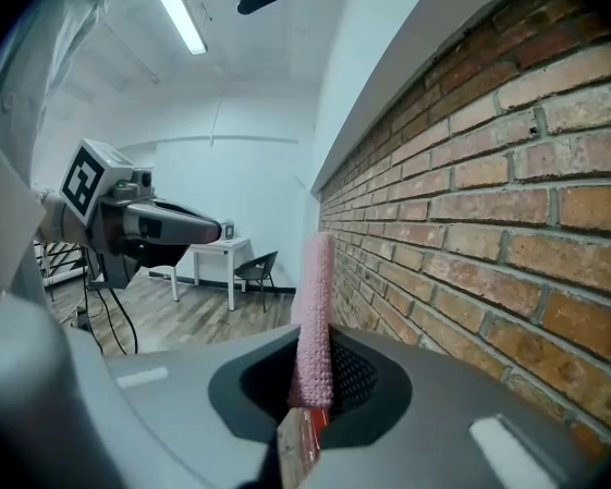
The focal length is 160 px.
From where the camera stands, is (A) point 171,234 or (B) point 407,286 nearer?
(A) point 171,234

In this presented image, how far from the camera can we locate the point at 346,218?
90.0 centimetres

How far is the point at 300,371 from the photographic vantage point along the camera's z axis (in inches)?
2.75

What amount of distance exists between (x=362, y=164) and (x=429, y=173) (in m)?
0.475

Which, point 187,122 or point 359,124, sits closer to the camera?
point 359,124

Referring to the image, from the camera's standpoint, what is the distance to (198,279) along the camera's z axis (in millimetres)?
2217

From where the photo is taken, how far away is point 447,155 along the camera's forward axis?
0.243 metres

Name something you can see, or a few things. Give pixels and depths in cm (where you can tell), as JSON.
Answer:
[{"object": "small table", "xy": [231, 247], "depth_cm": 161.9}, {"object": "chair", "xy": [258, 269]}, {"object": "cloth", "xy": [318, 298], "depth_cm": 9.9}, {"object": "red box", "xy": [317, 418]}]

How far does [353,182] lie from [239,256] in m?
1.880

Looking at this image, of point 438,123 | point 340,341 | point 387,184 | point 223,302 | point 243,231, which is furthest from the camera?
point 243,231

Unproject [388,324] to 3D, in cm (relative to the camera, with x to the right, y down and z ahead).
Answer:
(23.5, 23.0, 41.0)

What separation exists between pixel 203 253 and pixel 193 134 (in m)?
1.790

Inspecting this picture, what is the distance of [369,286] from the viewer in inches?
21.99

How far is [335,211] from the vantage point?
117.4 centimetres

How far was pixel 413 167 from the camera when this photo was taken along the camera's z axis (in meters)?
0.357

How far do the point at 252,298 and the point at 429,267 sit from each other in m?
2.132

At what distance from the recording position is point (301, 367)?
71 mm

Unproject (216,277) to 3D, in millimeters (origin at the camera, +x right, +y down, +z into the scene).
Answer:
(-1305, 473, 2233)
